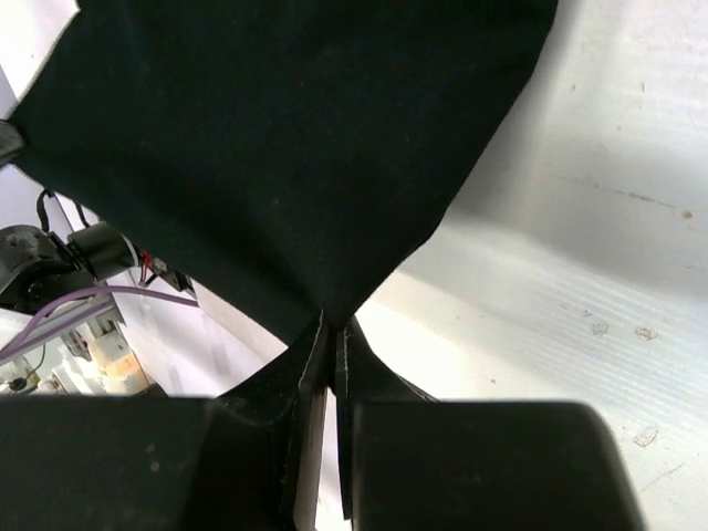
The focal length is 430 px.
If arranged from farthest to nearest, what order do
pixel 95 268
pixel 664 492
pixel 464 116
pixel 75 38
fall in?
1. pixel 95 268
2. pixel 75 38
3. pixel 664 492
4. pixel 464 116

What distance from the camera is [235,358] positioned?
505 mm

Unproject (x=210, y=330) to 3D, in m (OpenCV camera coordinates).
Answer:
(-0.171, 0.069, 0.516)

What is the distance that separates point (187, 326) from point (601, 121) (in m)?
0.548

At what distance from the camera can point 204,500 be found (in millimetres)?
29

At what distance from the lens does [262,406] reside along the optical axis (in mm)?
71

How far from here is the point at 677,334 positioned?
14.8 centimetres

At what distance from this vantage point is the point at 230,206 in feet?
0.712

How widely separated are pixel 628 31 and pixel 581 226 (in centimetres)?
6.1

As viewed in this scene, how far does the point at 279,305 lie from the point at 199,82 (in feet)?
0.389

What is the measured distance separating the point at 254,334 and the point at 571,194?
1.077 feet

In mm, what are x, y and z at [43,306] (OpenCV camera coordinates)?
(-321, 36, 442)

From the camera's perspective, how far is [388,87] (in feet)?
0.554

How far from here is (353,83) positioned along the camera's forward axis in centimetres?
17.6

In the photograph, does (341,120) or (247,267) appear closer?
(341,120)

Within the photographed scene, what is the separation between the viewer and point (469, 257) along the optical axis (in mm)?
194

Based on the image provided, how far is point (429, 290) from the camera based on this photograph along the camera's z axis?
0.727ft

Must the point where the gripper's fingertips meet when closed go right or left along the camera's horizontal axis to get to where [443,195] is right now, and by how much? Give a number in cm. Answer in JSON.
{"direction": "right", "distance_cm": 4.2}

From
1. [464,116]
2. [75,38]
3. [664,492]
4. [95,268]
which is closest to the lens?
[464,116]

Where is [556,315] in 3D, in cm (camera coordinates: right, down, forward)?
(8.3, 1.8, 17.7)

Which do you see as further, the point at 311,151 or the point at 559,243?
the point at 311,151

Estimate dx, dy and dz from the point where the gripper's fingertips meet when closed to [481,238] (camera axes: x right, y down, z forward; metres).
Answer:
(0.061, -0.031, 0.035)

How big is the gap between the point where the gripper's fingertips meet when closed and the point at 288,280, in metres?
0.061

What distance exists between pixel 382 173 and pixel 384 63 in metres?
0.042

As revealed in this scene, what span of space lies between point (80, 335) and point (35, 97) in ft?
2.457

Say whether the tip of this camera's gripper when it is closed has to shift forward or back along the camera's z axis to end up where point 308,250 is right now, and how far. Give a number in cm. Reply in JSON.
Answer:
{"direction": "forward", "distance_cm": 4.8}
